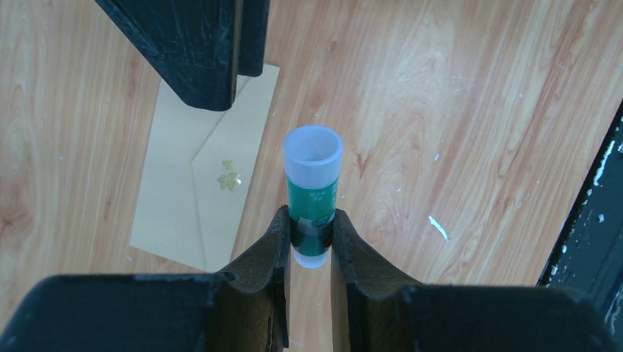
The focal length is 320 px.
the green glue stick at (312, 143) grip opening - 1.7 cm
camera-to-green glue stick at (312, 143) distance - 10.3 cm
